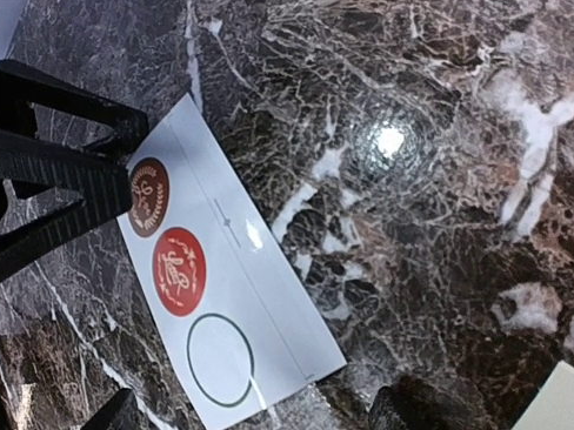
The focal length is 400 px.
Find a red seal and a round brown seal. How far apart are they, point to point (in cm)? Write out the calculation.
Red seal: at (179, 266), depth ≈ 14.7 cm
Round brown seal: at (151, 187), depth ≈ 16.2 cm
Offset in the image plane ≈ 3.3 cm
Depth offset = 16.2 − 14.7 = 1.5 cm
Distance = √(offset in the image plane² + depth offset²) = √(3.3² + 1.5²) = 3.6 cm
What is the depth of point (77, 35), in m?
0.24
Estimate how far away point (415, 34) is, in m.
0.10
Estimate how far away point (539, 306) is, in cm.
7.4
